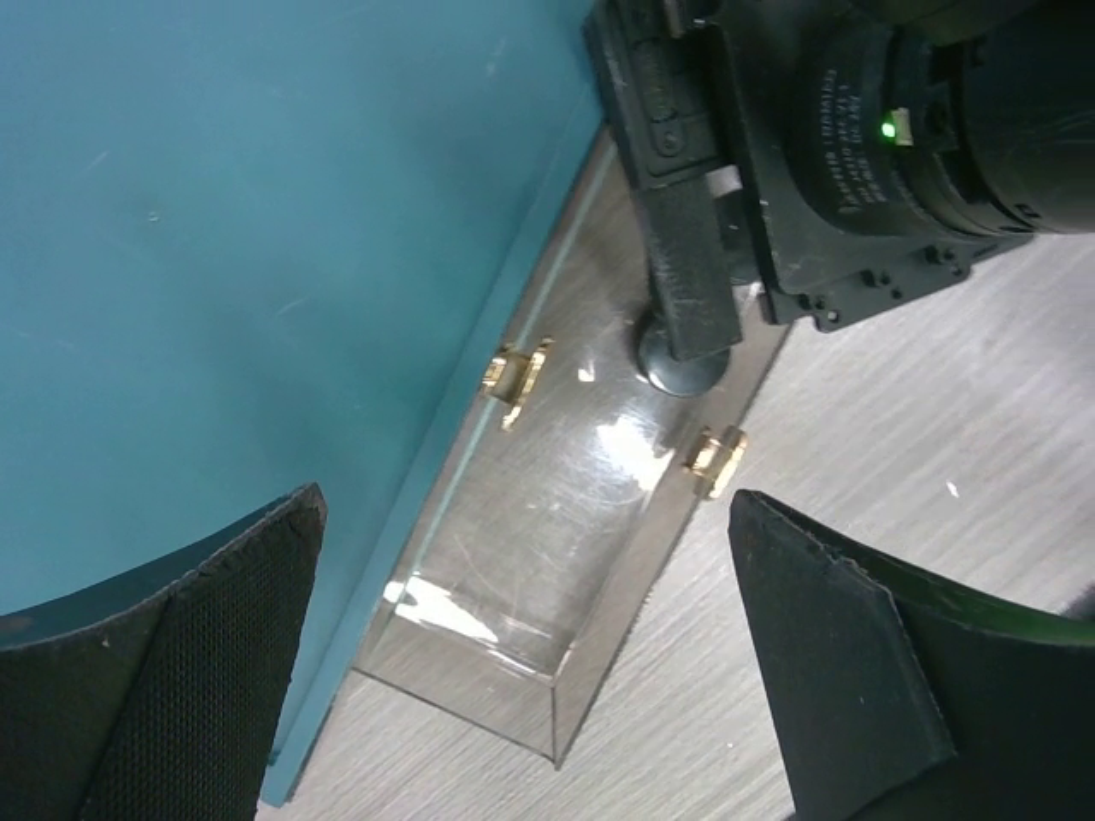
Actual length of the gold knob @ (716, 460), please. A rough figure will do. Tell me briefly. Probably 4 cm.
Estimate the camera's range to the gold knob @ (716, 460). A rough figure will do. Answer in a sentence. The camera is 35 cm from the gold knob @ (716, 460).
